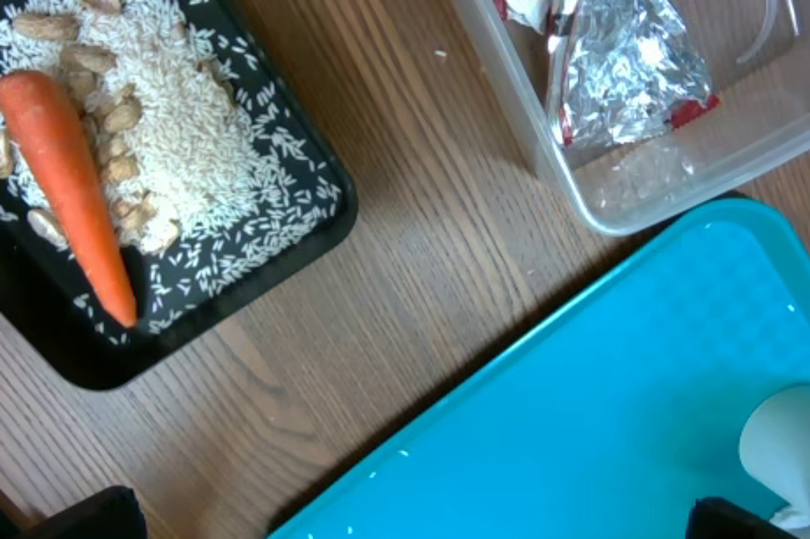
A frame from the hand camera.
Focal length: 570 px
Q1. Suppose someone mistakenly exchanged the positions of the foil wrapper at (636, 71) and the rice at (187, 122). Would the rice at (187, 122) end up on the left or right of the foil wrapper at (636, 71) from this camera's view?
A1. Right.

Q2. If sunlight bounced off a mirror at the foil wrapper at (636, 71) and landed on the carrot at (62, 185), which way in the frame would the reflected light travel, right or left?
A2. Left.

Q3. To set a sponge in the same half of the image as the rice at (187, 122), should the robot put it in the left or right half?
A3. Left.

